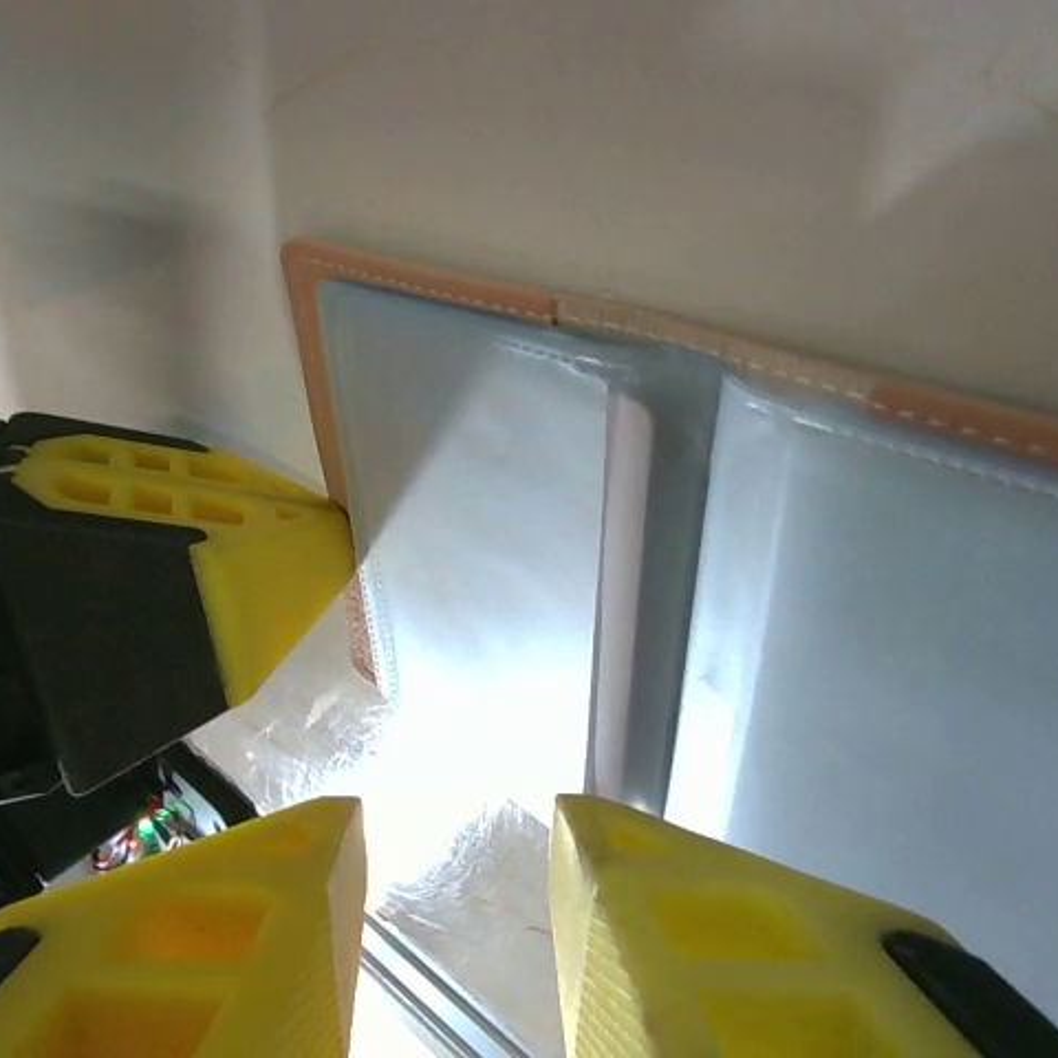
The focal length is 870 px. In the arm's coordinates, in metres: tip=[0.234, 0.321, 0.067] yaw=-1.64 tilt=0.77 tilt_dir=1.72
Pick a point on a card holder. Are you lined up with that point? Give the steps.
Card holder: at (805, 618)
Where the gripper would land if it went straight down: (685, 633)
Offset right in the image ≈ 0.014 m
Offset up in the image ≈ 0.012 m
Image right, in the arm's axes = (cos(yaw), sin(yaw)) = (cos(-1.64), sin(-1.64)) = (-0.069, -0.998)
Image up, in the arm's axes = (-sin(yaw), cos(yaw)) = (0.998, -0.069)
Move = offset right * image right + offset up * image up = 0.014 * (-0.069, -0.998) + 0.012 * (0.998, -0.069) = (0.011, -0.015) m
Goal = tip + move = (0.234, 0.321) + (0.011, -0.015) = (0.245, 0.306) m
Length of the move = sqrt(0.011^2 + (-0.015)^2) = 0.019 m
Lined up (within 0.02 m)? 0.019 < 0.02, so yes
